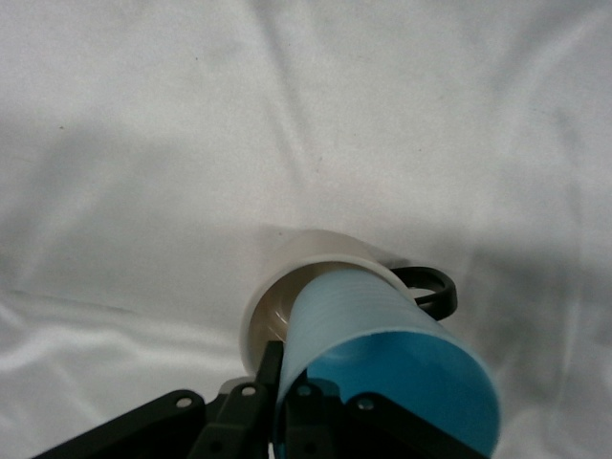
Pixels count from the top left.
Say the depth of pixel (367, 156).
A: 0.123 m
B: 0.059 m
C: 0.258 m
C: 0.258 m
Distance of pixel (374, 161) from the lens?
A: 0.259 m
B: 0.538 m
A: 0.259 m
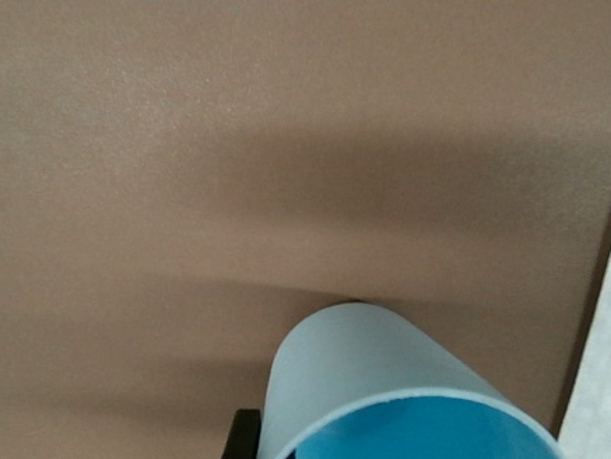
Say the depth of pixel (586, 256).
A: 0.193 m
B: 0.271 m
A: 0.193 m
Distance of pixel (431, 267) from the lens?
A: 0.115 m
B: 0.193 m
C: 0.324 m
B: 0.193 m
